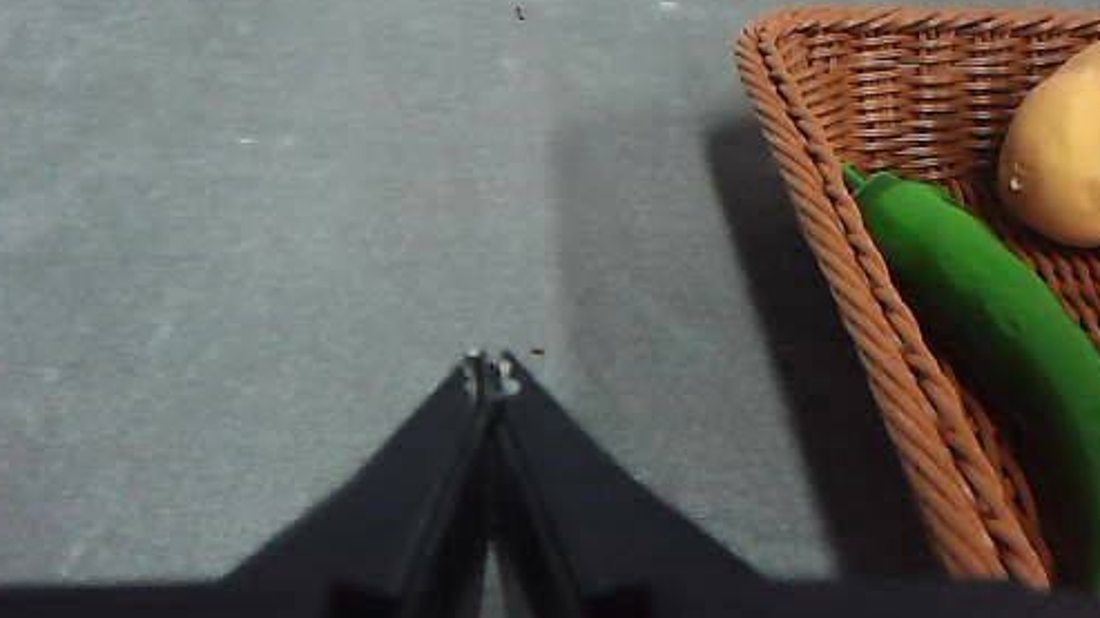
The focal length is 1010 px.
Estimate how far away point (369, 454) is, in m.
0.27
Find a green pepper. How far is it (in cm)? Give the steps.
Position in the image: (1011, 358)
Endpoints: (983, 405), (1094, 344)
Apparent size = √((1094 - 983)² + (405 - 344)²) = 127 px
Physical size ≈ 3.3 cm
Distance = focal length × physical size / apparent size = 1010 × 3.3 / 127 = 26.2 cm
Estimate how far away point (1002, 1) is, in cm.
52.6
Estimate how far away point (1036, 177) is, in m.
0.31
